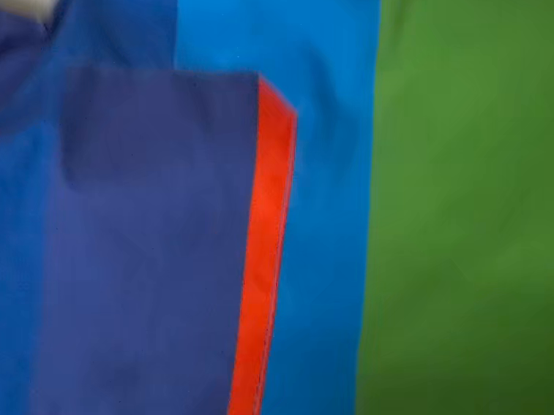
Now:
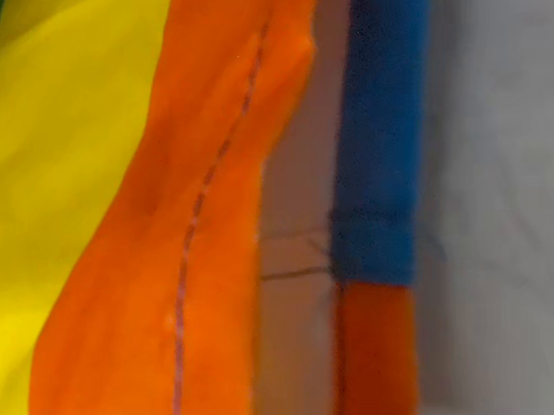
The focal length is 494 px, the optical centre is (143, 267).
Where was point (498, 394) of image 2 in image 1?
out of view
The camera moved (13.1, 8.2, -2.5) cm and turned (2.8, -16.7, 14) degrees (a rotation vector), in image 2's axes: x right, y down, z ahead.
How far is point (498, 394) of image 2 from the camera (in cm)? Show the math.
Same point in image 1: out of view, so can't triangulate
Estimated depth ≈ 6.2 cm
